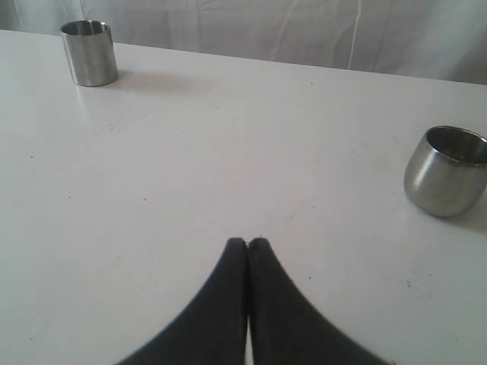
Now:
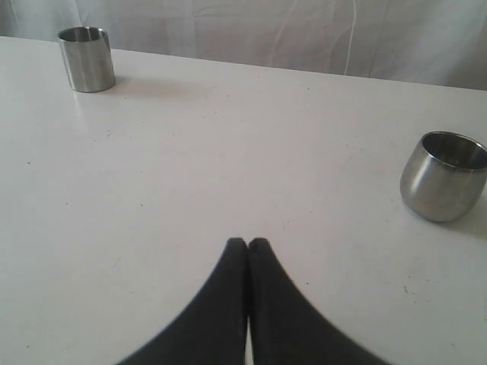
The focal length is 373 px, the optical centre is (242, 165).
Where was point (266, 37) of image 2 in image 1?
[269, 31]
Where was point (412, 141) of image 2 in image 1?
[416, 135]
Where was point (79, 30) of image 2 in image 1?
[81, 23]
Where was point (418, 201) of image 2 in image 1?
[422, 196]
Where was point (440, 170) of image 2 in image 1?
[445, 165]
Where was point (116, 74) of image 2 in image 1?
[119, 68]
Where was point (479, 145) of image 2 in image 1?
[483, 140]
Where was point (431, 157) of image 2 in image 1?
[435, 151]
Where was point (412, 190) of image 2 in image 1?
[416, 185]
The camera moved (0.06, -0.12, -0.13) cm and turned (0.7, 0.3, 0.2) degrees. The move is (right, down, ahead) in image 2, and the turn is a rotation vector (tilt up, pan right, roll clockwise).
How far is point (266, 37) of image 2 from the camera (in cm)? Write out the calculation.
Match in image 1: (269, 31)
Lens distortion: small
With the camera's turn undone = (269, 31) rotated by (-0.7, -0.3, -0.2) degrees = (266, 36)
Shift in y = 36 - 37 = -1 px, too small to triangulate
Depth by eye ~ 78.2 cm
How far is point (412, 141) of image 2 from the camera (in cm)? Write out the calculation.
Match in image 1: (416, 135)
Lens distortion: small
With the camera's turn undone = (416, 135) rotated by (-0.7, -0.3, -0.2) degrees = (413, 139)
Shift in y = 139 - 141 = -2 px, too small to triangulate
Depth by eye ~ 54.0 cm
